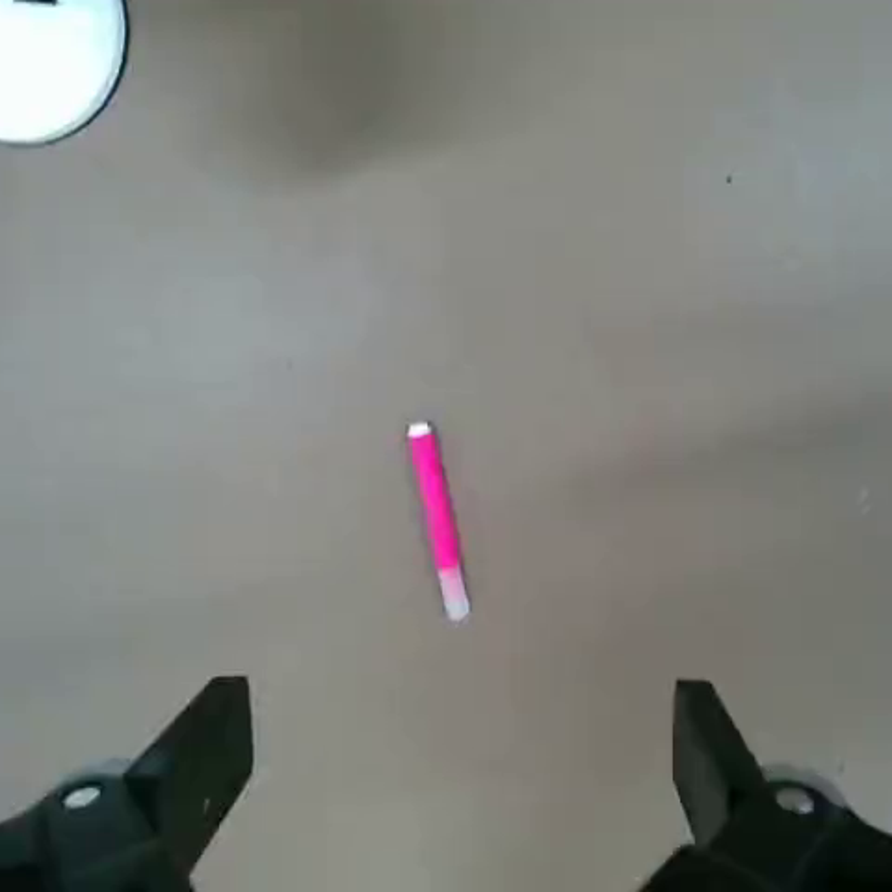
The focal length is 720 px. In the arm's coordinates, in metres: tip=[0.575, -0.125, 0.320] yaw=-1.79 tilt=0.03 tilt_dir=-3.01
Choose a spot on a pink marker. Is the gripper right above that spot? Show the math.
Pink marker: at (424, 446)
Going straight down, the gripper lands at: (496, 458)
Error right in the image: about -0.046 m
Error up in the image: about 0.009 m
Image right, in the arm's axes = (cos(yaw), sin(yaw)) = (cos(-1.79), sin(-1.79)) = (-0.217, -0.976)
Image up, in the arm's axes = (-sin(yaw), cos(yaw)) = (0.976, -0.217)
Move = error right * image right + error up * image up = -0.046 * (-0.217, -0.976) + 0.009 * (0.976, -0.217) = (0.019, 0.043) m
New position = tip + move = (0.575, -0.125) + (0.019, 0.043) = (0.594, -0.082) m
Distance to move = sqrt(0.019^2 + 0.043^2) = 0.047 m
Lined up (within 0.02 m)? 0.047 >= 0.02, so no
